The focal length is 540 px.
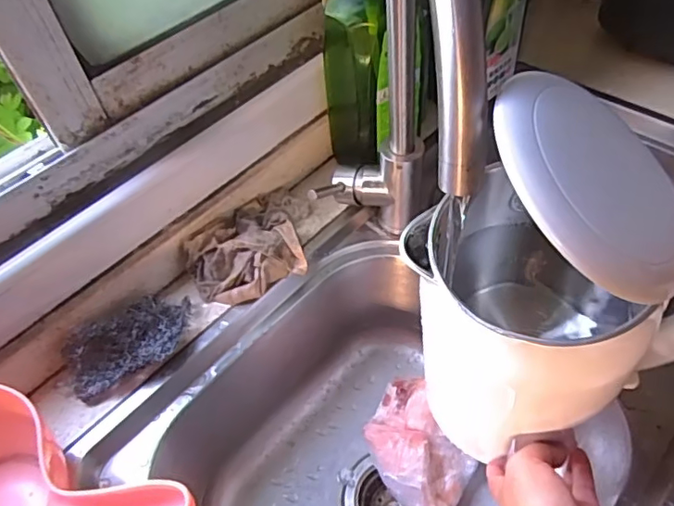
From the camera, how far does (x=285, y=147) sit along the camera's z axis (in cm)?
60.3

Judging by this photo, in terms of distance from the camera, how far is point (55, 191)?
0.466 metres

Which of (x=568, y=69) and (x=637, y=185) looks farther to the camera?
(x=568, y=69)

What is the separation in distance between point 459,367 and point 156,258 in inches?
11.98

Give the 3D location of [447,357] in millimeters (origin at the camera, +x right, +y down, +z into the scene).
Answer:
(97, 91, 475)

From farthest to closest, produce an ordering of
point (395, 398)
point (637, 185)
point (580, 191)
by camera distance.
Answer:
1. point (395, 398)
2. point (637, 185)
3. point (580, 191)

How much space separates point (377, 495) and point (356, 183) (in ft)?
1.202

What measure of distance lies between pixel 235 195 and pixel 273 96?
11.2cm

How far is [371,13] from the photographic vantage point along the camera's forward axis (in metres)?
0.511

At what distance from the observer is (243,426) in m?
0.630

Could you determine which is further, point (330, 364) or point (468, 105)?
point (330, 364)

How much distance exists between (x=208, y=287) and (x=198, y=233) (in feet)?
0.187

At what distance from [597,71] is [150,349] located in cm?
64.8

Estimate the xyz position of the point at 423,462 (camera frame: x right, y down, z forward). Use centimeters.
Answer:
(8.8, 21.4, 55.4)

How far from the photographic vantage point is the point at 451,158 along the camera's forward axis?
268 millimetres

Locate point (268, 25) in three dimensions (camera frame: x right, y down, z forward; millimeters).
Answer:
(-71, -235, 562)

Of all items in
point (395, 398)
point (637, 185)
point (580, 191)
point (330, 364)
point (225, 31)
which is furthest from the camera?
point (330, 364)

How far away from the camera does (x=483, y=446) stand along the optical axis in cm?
46.2

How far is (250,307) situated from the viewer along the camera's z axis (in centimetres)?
54.7

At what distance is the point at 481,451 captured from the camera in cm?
46.2

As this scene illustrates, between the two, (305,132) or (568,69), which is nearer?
(305,132)

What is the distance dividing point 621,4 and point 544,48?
0.339 feet

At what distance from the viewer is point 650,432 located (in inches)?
17.67
